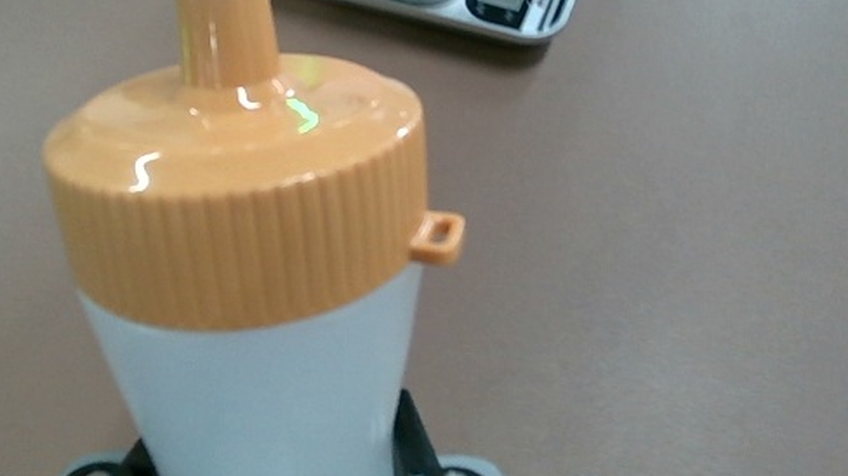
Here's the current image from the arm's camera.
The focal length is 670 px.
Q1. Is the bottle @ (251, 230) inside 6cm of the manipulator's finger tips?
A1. No

